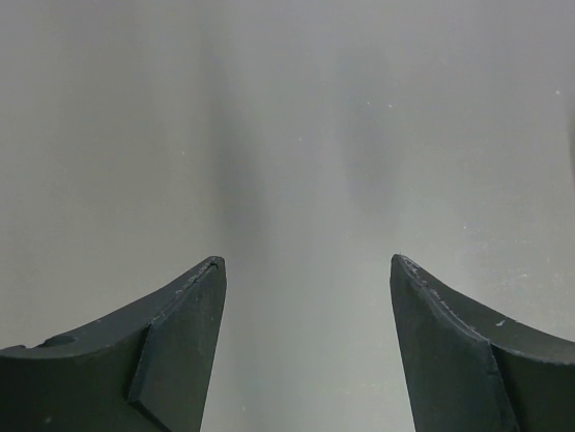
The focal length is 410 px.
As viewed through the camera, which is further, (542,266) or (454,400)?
(542,266)

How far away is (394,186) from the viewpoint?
277mm

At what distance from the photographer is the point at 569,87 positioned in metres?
0.259

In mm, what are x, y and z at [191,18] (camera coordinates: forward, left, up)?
(282, 67, 138)

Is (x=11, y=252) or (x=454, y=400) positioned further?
(x=11, y=252)

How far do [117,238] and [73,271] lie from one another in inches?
1.74

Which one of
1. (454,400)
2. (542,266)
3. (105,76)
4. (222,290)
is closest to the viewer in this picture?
(454,400)

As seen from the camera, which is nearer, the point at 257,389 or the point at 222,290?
the point at 222,290

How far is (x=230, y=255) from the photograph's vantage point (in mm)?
294

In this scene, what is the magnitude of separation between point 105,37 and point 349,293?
0.252 m

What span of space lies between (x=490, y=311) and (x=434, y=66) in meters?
0.220

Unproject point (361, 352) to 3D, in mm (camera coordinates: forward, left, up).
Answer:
(290, -53, -99)

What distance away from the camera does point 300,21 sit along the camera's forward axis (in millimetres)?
274

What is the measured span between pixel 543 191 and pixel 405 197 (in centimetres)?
9.3

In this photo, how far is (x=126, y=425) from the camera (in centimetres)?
7.3

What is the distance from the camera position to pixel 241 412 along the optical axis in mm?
304

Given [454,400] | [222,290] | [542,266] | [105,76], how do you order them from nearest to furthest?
[454,400]
[222,290]
[542,266]
[105,76]

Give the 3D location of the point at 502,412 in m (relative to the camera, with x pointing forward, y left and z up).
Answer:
(0.062, -0.034, -0.031)

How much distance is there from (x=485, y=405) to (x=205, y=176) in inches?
9.80

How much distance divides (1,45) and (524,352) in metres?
0.373

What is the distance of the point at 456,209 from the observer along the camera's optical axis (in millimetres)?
274

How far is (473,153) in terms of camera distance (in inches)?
10.60

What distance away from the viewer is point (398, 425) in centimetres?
29.2
